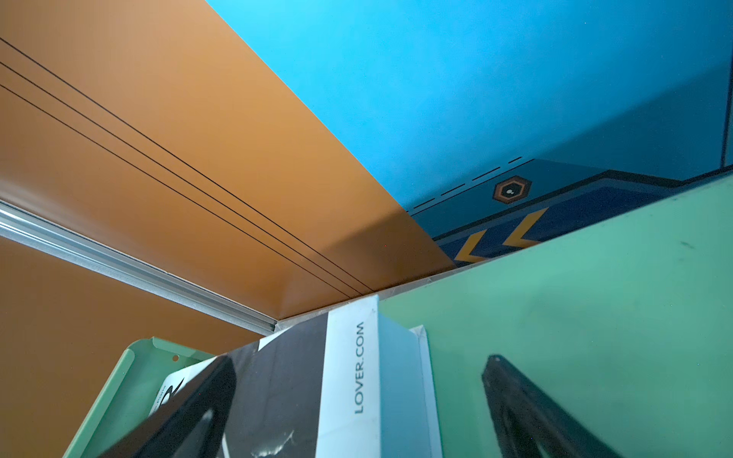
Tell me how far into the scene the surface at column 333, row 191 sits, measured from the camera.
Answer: 38.8 cm
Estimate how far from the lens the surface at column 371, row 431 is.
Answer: 9.1 cm
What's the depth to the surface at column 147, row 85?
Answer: 29.2 cm
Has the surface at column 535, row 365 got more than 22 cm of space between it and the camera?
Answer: no
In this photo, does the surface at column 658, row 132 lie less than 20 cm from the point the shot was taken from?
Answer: no
